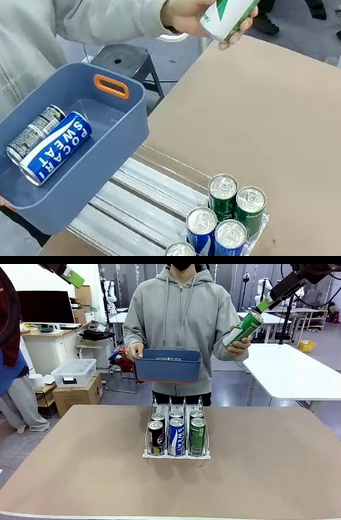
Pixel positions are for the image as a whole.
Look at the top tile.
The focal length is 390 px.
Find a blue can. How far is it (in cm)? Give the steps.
Position in the image: (55, 148)
Edge pixels: (26, 177), (85, 119)
Apparent span = √((85 − 26)² + (177 − 119)²) = 83 px
True span ≈ 13.8 cm
Distance from the camera = focal length × true span / apparent span = 390 × 13.8 / 83 = 64.8 cm
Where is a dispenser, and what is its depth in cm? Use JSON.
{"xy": [135, 195], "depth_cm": 83.7}
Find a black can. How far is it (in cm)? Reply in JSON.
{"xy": [34, 133], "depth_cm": 63.8}
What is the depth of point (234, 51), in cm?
106.2
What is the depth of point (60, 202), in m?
0.55
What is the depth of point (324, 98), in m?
0.95
